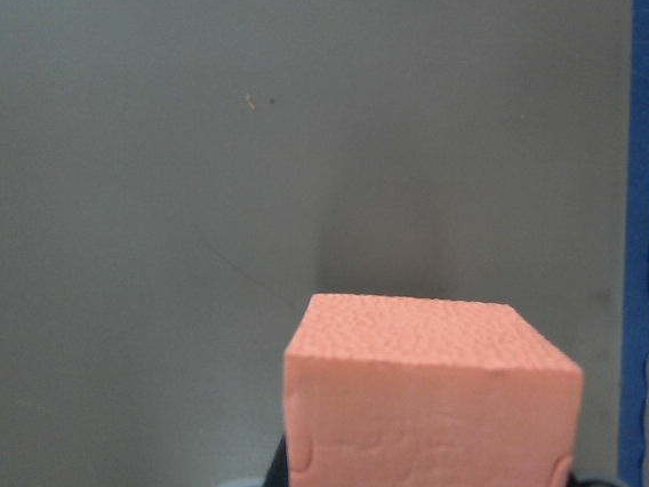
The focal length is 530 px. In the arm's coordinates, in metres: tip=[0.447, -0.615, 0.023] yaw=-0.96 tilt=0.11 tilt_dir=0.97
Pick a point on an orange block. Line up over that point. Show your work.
Orange block: pixel (432, 409)
Where the gripper would land: (407, 443)
Error right in the image ≈ 0.004 m
Error up in the image ≈ 0.024 m
Image right, in the arm's axes = (cos(yaw), sin(yaw)) = (cos(-0.96), sin(-0.96)) = (0.574, -0.819)
Image up, in the arm's axes = (-sin(yaw), cos(yaw)) = (0.819, 0.574)
Move = error right × image right + error up × image up = 0.004 × (0.574, -0.819) + 0.024 × (0.819, 0.574) = (0.022, 0.011) m
Goal = tip + move = (0.447, -0.615) + (0.022, 0.011) = (0.469, -0.604) m
Distance to move = √(0.022² + 0.011²) = 0.025 m
Lined up already (within 0.02 m)? 0.025 ≥ 0.02, so no
